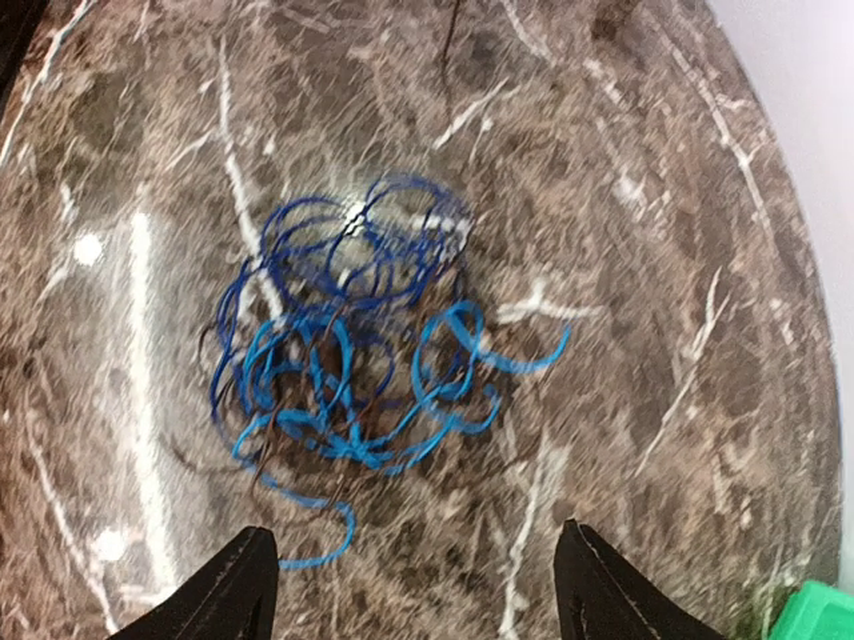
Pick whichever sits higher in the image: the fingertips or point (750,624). the fingertips
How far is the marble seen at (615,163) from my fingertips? 296 millimeters
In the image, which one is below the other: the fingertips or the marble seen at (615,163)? the fingertips
